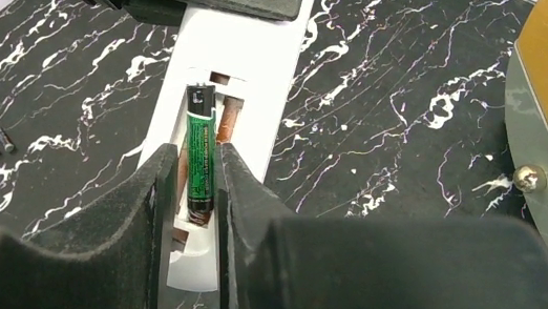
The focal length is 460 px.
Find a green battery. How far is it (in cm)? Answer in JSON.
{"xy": [198, 94], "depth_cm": 15.3}
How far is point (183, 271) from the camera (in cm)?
15.1
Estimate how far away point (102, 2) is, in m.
0.192
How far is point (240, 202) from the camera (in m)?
0.095
